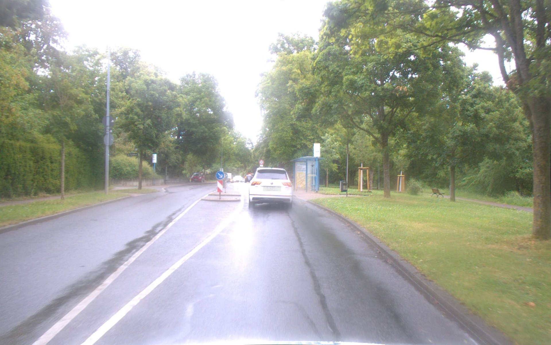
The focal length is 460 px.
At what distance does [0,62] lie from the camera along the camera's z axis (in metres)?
9.45

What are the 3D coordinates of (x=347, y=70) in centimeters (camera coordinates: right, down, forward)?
(321, -445, 2191)

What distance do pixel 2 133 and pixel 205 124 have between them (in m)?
55.1

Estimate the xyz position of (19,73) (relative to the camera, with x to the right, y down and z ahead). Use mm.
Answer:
(-11628, -4094, 20654)

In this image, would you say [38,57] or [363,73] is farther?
[38,57]

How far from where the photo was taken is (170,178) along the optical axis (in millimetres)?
61128

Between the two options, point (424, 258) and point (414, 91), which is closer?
point (424, 258)

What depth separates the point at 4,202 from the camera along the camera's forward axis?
1720cm

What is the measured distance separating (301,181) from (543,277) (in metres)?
29.9

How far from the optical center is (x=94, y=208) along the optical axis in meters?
16.8

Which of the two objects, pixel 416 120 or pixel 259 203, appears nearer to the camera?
pixel 259 203

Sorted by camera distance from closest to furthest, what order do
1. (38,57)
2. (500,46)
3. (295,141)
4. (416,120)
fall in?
(500,46) → (416,120) → (38,57) → (295,141)

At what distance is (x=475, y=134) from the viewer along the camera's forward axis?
28.0m

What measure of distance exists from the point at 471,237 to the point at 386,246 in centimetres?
217

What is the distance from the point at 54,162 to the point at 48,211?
32.6ft

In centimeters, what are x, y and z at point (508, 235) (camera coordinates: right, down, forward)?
(492, 136, 999)

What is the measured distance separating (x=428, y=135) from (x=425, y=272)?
85.1 feet

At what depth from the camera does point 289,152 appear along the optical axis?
48261 millimetres

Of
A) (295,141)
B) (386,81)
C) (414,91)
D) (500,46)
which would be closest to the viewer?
(500,46)

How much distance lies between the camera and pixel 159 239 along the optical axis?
10028 mm

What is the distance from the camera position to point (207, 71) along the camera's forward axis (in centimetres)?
7062

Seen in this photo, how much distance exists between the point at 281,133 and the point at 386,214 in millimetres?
32185

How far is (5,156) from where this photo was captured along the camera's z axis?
17.4 meters
